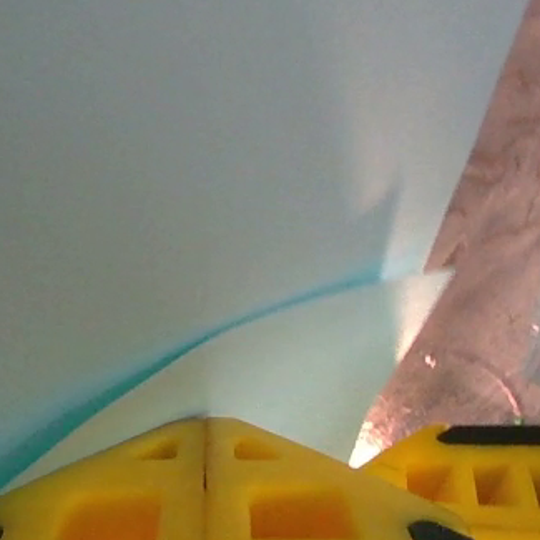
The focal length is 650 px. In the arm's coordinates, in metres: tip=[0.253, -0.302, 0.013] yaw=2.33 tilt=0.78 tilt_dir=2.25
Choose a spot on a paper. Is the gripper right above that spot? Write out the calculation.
Paper: at (183, 78)
Spot straight below the gripper: (191, 448)
Error right in the image ≈ -0.002 m
Error up in the image ≈ 0.056 m
Image right, in the arm's axes = (cos(yaw), sin(yaw)) = (cos(2.33), sin(2.33)) = (-0.688, 0.725)
Image up, in the arm's axes = (-sin(yaw), cos(yaw)) = (-0.725, -0.688)
Move = error right · image right + error up · image up = -0.002 · (-0.688, 0.725) + 0.056 · (-0.725, -0.688) = (-0.039, -0.040) m
Goal = tip + move = (0.253, -0.302) + (-0.039, -0.040) = (0.214, -0.342) m
Distance to move = √((-0.039)² + (-0.040)²) = 0.056 m
Lined up (within 0.02 m)? 0.056 ≥ 0.02, so no
